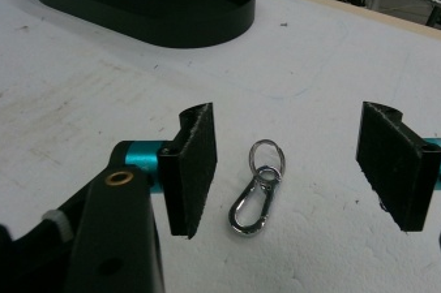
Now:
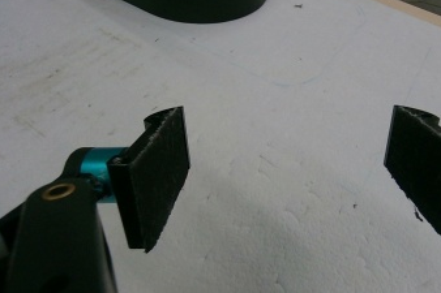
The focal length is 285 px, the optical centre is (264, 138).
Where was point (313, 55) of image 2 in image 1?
[303, 68]
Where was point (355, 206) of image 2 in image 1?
[357, 202]
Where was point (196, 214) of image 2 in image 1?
[211, 222]
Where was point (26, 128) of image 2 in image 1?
[43, 158]
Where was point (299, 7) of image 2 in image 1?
[284, 25]
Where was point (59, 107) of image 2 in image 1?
[71, 136]
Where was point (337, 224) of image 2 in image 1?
[343, 220]
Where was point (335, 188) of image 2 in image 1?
[337, 187]
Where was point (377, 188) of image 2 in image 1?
hidden
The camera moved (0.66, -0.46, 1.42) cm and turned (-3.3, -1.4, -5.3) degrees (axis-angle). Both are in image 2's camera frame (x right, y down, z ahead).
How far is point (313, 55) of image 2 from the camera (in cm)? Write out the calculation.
In image 1: (303, 68)
Lens distortion: small
Without the rotation = (303, 68) rotated by (3.3, 1.4, 5.3) degrees = (318, 54)
Parallax in x = 318 - 313 = 5 px, too small to triangulate
Depth by eye ≈ 25.5 cm
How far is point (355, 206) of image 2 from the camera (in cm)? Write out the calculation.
In image 1: (357, 202)
Lens distortion: small
Without the rotation = (357, 202) rotated by (3.3, 1.4, 5.3) degrees = (358, 194)
Parallax in y = 194 - 206 = -12 px
Pixels from centre = 194 - 138 = 56 px
Depth = (focal length × move down - pixels from centre × move ahead) / parallax = (285 × (-0.46) - 56 × 1.42) / (-12) = (-131.1 - 79.52) / (-12) = -210.62 / (-12) = 17.6 cm
